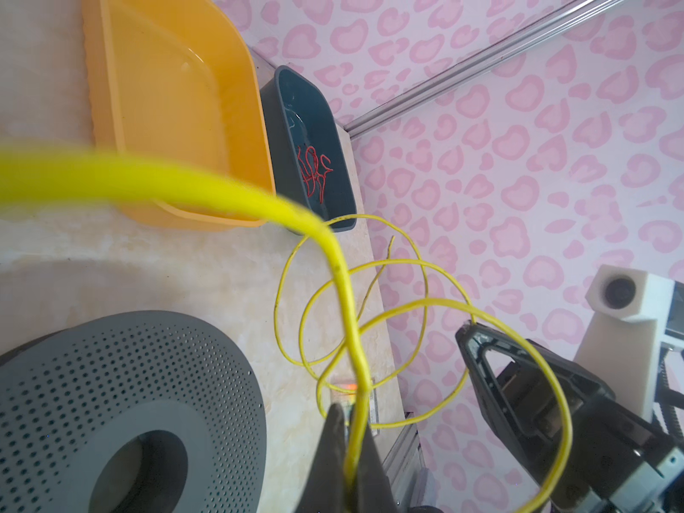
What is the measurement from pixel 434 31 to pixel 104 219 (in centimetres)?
62.8

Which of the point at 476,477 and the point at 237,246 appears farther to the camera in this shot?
the point at 476,477

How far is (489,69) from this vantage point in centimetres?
65.3

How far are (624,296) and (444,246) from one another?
0.54m

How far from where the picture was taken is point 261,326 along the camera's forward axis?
14.56 inches

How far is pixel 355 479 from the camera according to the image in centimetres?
6.4

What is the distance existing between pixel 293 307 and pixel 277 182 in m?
0.17

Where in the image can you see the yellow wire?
[210,188]

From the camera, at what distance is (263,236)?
40.9cm

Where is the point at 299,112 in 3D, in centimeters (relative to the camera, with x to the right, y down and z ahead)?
(-8.0, -25.1, 53.5)

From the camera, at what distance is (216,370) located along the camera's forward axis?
0.23 m

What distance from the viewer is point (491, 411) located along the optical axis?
186mm

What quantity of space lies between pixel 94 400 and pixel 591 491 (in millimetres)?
273

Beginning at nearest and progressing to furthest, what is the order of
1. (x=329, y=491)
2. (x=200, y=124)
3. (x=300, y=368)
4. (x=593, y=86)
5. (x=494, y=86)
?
1. (x=329, y=491)
2. (x=200, y=124)
3. (x=300, y=368)
4. (x=593, y=86)
5. (x=494, y=86)

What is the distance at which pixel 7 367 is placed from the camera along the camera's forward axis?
140 millimetres

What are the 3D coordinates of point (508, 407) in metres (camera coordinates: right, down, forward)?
(0.103, 0.087, 0.177)

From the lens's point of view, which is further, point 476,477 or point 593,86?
point 476,477

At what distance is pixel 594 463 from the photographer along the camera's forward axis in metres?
0.16
